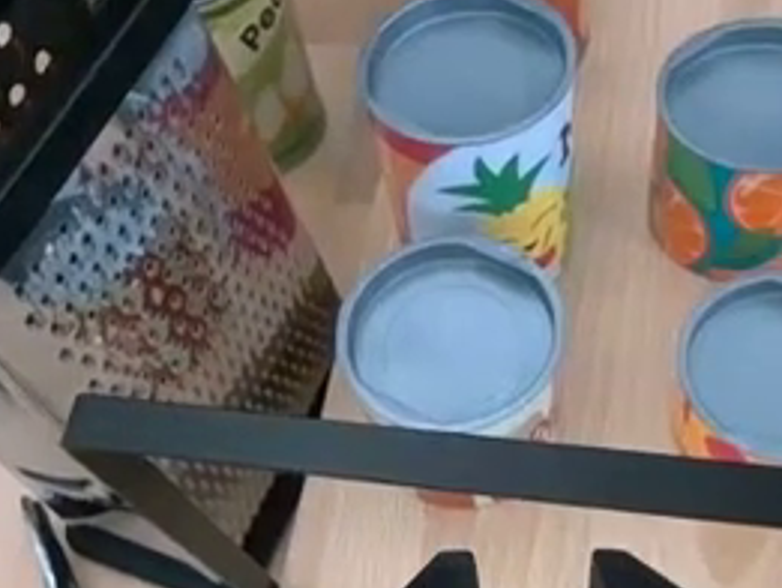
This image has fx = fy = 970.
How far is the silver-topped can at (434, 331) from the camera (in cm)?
27.7
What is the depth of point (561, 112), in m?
0.273
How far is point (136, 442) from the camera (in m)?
0.176
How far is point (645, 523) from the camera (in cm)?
30.0
